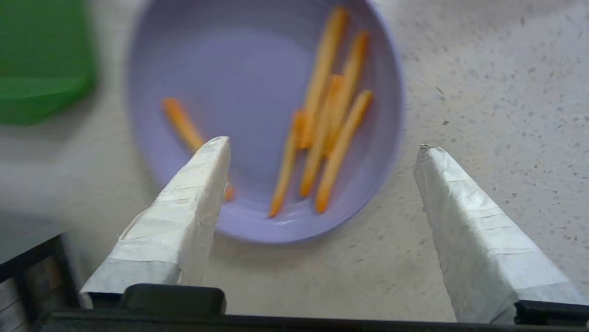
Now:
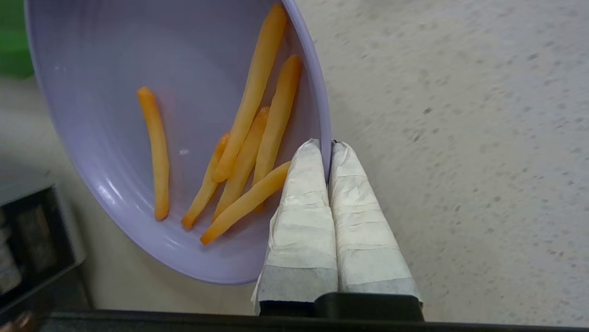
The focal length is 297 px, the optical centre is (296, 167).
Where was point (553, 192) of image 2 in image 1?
[562, 183]
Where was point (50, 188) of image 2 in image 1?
[58, 236]
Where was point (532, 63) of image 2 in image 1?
[530, 75]
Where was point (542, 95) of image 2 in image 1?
[541, 101]
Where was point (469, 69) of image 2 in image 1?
[478, 84]
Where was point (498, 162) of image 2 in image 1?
[511, 162]
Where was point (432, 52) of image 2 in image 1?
[444, 72]
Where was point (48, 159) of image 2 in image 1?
[53, 207]
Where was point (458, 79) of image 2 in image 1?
[469, 93]
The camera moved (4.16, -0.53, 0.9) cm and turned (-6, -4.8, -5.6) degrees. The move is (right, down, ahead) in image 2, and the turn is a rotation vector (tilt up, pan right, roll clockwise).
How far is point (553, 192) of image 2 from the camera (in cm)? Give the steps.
Same point in image 1: (562, 183)
Lens distortion: small
With the camera's turn undone = (562, 183) rotated by (6, 4.8, 5.6) degrees = (607, 181)
Disparity in x = 607 − 553 = 54 px
Pixels from centre = 607 − 296 = 311 px
Depth = (focal length × move right − pixels from centre × move ahead) ÷ disparity = (297 × 4.16 − 311 × 0.9) ÷ 54 = (1235.52 − 279.9) ÷ 54 = 955.62 ÷ 54 = 17.7 cm
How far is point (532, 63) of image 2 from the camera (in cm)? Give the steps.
Same point in image 1: (530, 75)
Lens distortion: small
With the camera's turn undone = (530, 75) rotated by (6, 4.8, 5.6) degrees = (594, 59)
Disparity in x = 594 − 532 = 62 px
Pixels from centre = 594 − 296 = 298 px
Depth = (focal length × move right − pixels from centre × move ahead) ÷ disparity = (297 × 4.16 − 298 × 0.9) ÷ 62 = (1235.52 − 268.2) ÷ 62 = 967.32 ÷ 62 = 15.6 cm
